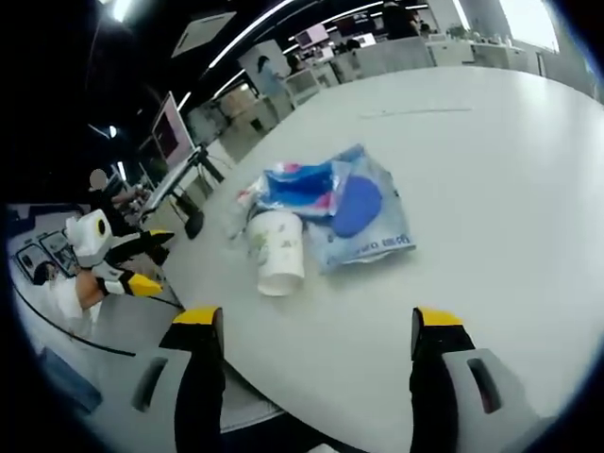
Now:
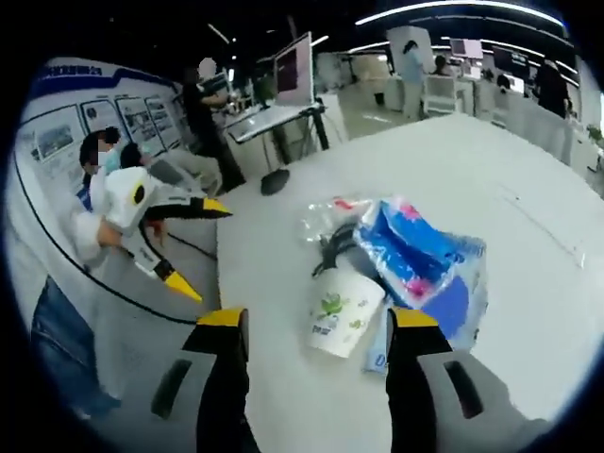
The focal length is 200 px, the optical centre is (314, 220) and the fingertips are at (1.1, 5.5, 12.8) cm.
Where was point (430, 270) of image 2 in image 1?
[327, 184]
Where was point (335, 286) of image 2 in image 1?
[254, 230]
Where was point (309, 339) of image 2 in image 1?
[258, 278]
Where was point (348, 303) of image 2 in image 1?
[269, 233]
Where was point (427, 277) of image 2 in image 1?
[328, 191]
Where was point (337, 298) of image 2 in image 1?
[259, 235]
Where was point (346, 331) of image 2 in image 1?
[282, 252]
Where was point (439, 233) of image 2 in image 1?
[322, 164]
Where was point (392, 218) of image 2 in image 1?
[279, 176]
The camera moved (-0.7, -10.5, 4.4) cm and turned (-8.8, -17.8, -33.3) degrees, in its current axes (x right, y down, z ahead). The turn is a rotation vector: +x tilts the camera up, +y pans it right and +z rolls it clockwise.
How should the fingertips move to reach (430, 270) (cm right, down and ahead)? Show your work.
Same point in image 1: (327, 184)
Lens distortion: too large to triangulate
Depth by eye ~ 19.4 cm
Right of the camera ~ 13.2 cm
Down from the camera ~ 5.7 cm
Offset = (right, down, depth) - fingertips = (13.2, 5.7, 19.4) - (1.1, 5.5, 12.8) = (12.1, 0.2, 6.6) cm
If I closed now, would that point be between the fingertips? no
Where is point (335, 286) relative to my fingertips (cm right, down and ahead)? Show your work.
Same point in image 1: (254, 230)
Lens distortion: small
With the camera's turn undone = (254, 230) rotated by (8.8, 17.8, 33.3) degrees = (327, 185)
Disparity in y = 185 - 286 = -101 px
Pixels from centre = 185 - 220 = -35 px
Depth = (focal length * move down - pixels from centre * move ahead) / disparity = (200 * (-10.5) - (-35) * 4.4) / (-101) = (-2100 - (-154)) / (-101) = -1946 / (-101) = 19.3 cm
Right of the camera ~ 2.2 cm
Down from the camera ~ 6.7 cm
Offset = (right, down, depth) - fingertips = (2.2, 6.7, 19.3) - (1.1, 5.5, 12.8) = (1.1, 1.2, 6.5) cm
If I closed now, would that point be between the fingertips? no
